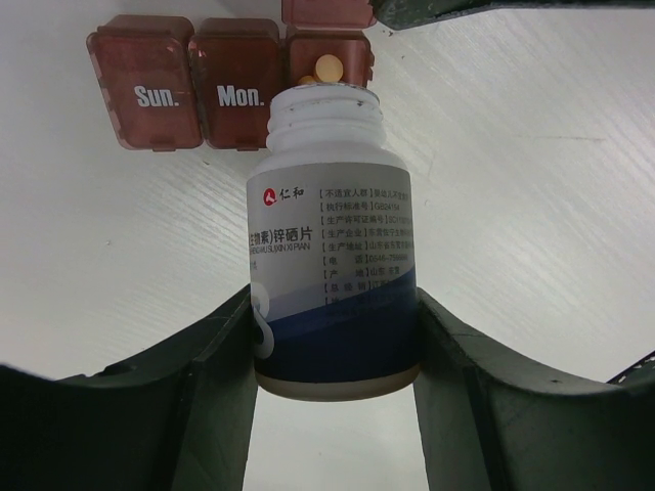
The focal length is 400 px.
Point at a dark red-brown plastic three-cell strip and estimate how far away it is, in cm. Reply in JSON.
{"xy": [180, 87], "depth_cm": 12.6}
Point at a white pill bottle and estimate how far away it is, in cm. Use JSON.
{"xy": [331, 234], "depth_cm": 9.9}
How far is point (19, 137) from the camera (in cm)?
15.1
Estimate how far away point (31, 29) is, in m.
0.133
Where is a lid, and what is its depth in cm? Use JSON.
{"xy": [139, 63], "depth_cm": 12.1}
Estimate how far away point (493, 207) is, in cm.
19.0
